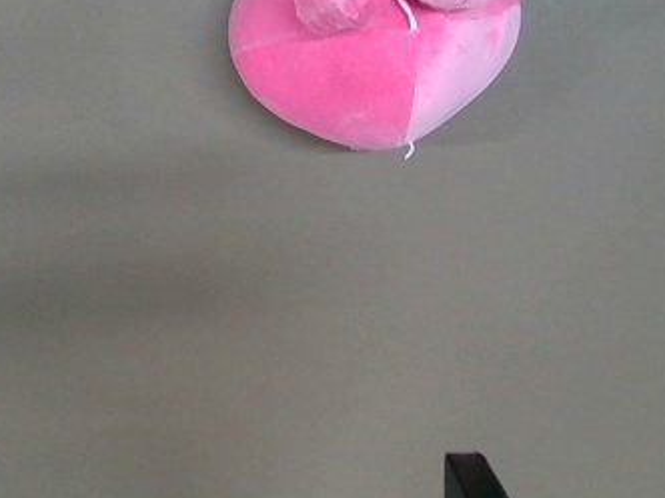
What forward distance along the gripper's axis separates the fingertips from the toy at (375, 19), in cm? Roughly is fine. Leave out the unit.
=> 28
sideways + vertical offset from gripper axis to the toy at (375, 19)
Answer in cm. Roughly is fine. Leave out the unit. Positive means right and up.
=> +7, +12
